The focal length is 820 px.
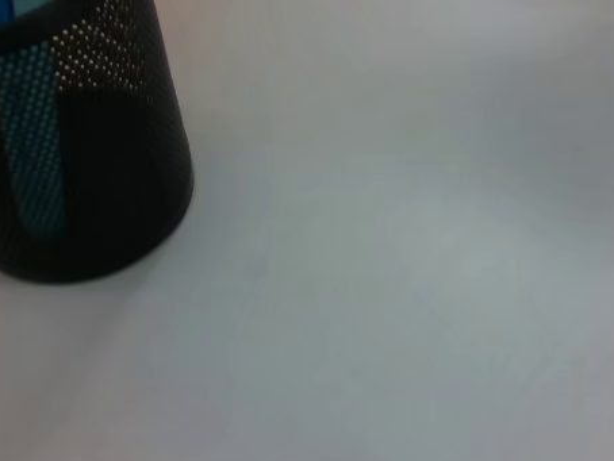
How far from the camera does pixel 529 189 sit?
0.279 meters

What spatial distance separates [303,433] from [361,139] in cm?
11.0

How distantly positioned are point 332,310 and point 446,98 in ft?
0.321

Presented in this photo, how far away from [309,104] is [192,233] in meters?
0.068

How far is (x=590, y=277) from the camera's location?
260 mm

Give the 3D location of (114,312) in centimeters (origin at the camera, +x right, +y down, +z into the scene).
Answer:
(-6.1, 2.6, 25.8)

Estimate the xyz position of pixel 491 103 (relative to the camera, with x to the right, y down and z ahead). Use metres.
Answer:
(0.067, -0.046, 0.302)

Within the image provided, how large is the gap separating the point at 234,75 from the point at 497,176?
0.347 feet

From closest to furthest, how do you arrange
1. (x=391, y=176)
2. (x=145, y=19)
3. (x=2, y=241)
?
(x=145, y=19) → (x=2, y=241) → (x=391, y=176)

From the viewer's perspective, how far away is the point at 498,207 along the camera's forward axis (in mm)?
276

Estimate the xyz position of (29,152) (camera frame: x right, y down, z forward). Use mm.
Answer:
(-73, -21, 217)

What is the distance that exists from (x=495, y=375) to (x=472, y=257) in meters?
0.041

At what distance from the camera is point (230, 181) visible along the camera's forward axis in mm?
286

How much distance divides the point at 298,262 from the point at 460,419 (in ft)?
0.232

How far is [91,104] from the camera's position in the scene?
216mm

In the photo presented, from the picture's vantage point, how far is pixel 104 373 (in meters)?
0.246

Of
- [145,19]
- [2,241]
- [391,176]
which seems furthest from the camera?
[391,176]

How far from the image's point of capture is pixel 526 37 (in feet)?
1.050

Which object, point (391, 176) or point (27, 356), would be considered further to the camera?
point (391, 176)

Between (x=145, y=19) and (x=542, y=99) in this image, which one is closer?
(x=145, y=19)

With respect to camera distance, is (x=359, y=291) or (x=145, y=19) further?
(x=359, y=291)

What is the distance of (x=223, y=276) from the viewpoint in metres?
0.264

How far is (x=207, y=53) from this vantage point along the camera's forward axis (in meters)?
0.321
